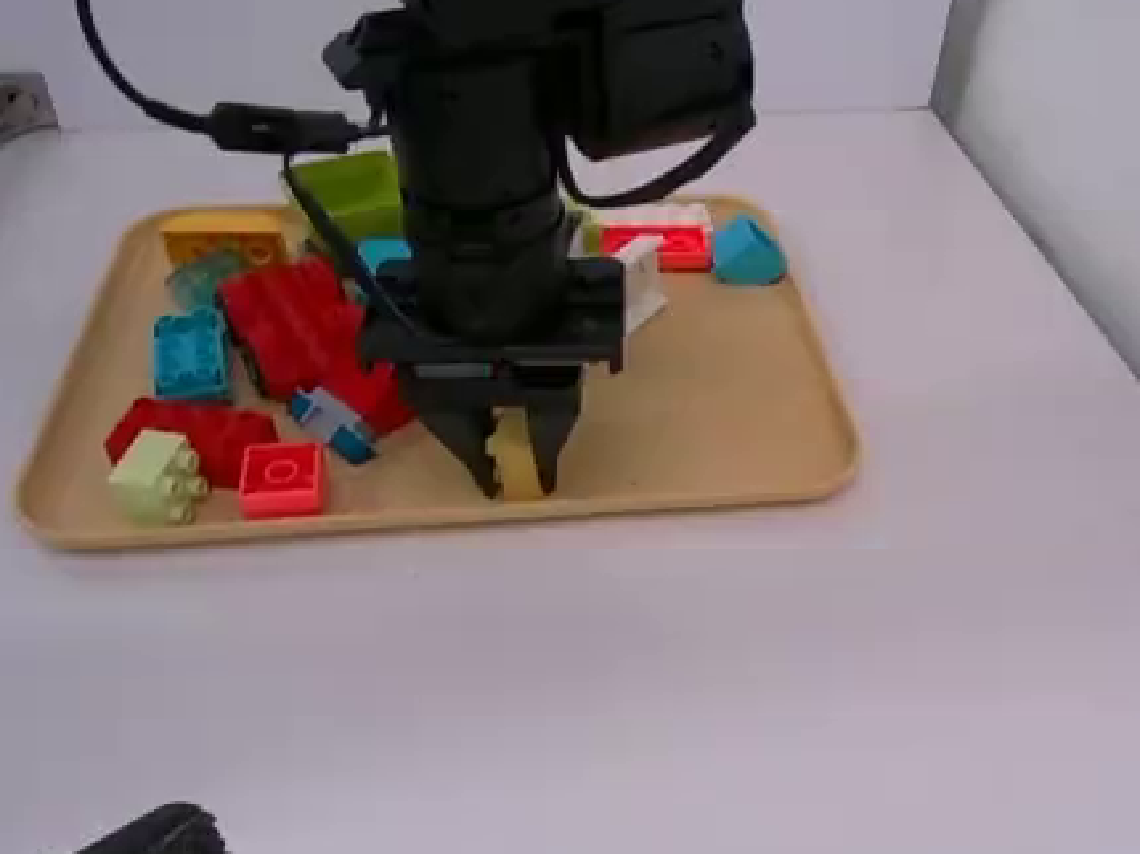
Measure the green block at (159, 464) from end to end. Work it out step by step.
Real size ≈ 3.8 cm
Endpoints: (159, 433), (159, 523)
Apparent size = 523 - 433 = 90 px
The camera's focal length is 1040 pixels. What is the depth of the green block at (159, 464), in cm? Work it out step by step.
Distance = focal length × real size / apparent size = 1040 × 3.8 / 90 = 43.9 cm
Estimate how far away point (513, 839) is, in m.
0.36
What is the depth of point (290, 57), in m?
0.69
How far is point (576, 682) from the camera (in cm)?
41.1
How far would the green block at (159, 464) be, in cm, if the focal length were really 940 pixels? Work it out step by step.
Distance = focal length × real size / apparent size = 940 × 3.8 / 90 = 39.7 cm
